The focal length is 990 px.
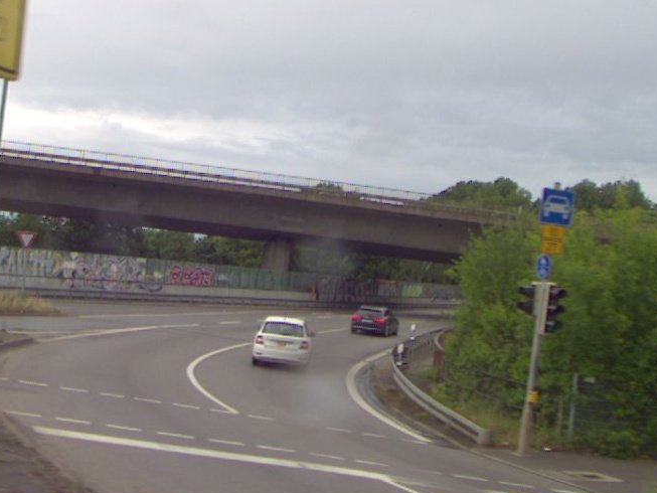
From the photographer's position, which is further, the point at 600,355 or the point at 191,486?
the point at 600,355

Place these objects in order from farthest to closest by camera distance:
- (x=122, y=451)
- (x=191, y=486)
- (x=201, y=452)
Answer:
(x=201, y=452), (x=122, y=451), (x=191, y=486)

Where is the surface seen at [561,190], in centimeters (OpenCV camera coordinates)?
(399, -91, 1861)

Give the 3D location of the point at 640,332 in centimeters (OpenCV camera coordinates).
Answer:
(574, 161, 2010)

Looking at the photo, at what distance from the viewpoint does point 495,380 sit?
23621 millimetres

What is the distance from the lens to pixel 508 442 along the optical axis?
19437mm

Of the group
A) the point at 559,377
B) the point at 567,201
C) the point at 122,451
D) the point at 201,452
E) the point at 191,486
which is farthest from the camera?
the point at 559,377

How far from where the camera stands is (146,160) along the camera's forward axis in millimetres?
77844

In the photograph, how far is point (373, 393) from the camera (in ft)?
89.6

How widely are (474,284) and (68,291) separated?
3625 centimetres

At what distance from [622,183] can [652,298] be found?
2.64 metres

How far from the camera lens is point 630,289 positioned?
67.2ft

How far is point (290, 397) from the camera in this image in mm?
22146

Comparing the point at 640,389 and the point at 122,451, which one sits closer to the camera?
the point at 122,451

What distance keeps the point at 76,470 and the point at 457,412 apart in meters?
15.1

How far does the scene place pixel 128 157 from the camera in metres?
77.5

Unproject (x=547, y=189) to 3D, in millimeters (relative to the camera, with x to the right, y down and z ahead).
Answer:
(3743, -934, 18565)

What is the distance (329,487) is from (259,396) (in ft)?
35.7

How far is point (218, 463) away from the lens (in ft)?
36.3

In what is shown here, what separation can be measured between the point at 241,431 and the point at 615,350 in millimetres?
7991

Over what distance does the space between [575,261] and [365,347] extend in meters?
23.7

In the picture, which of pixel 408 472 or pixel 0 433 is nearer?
pixel 0 433

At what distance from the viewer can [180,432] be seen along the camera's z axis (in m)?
13.1
